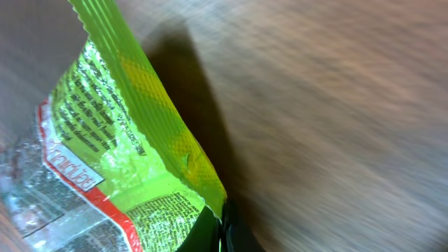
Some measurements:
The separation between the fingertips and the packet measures 6.5 centimeters.
